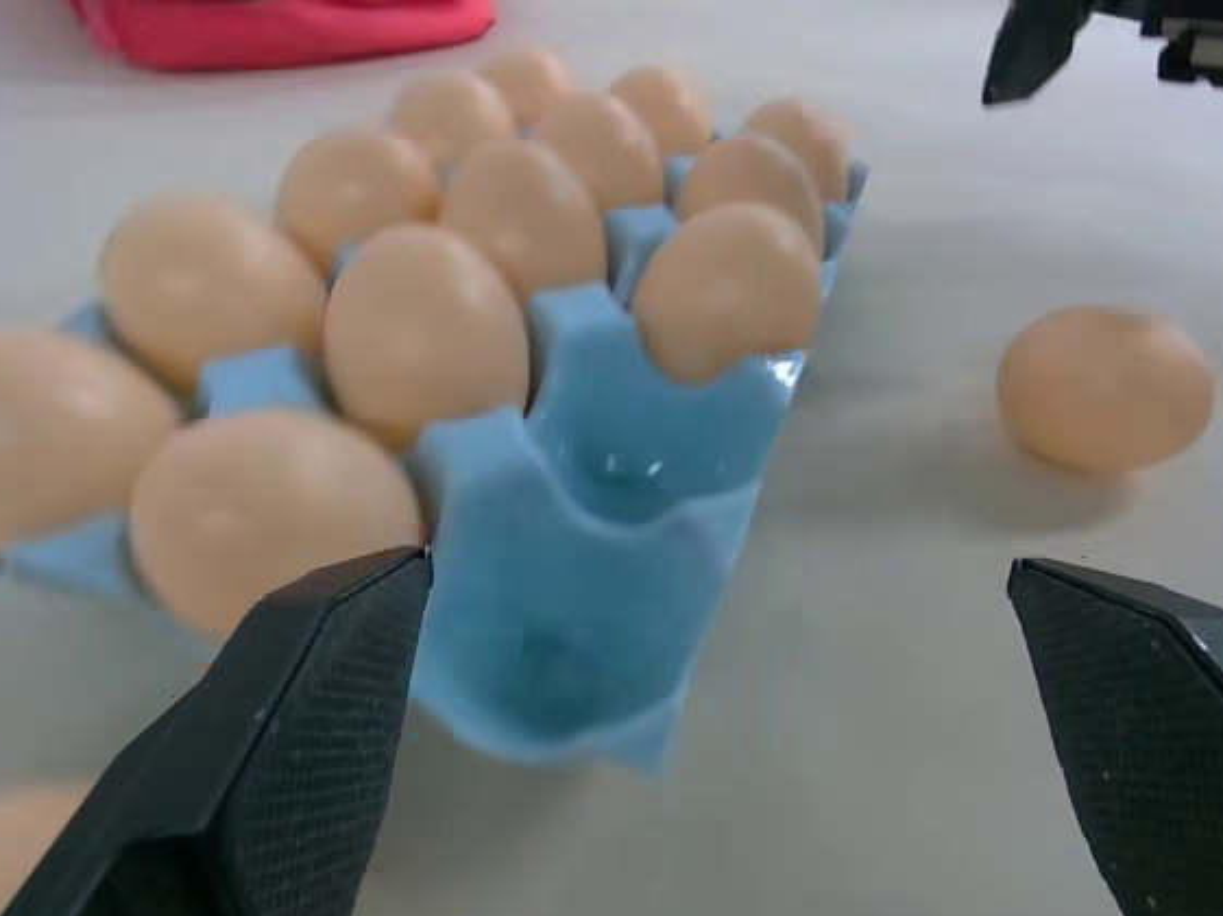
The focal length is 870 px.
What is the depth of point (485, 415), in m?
0.147
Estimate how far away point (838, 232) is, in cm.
23.5
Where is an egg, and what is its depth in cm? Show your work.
Pixel: (1106, 391)
Edges: (1105, 308), (1105, 472)
Apparent span = 472 - 308 = 164 px
True span ≈ 3.8 cm
Depth = focal length · true span / apparent span = 870 · 3.8 / 164 = 20.2 cm
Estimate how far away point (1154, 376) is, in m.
0.190
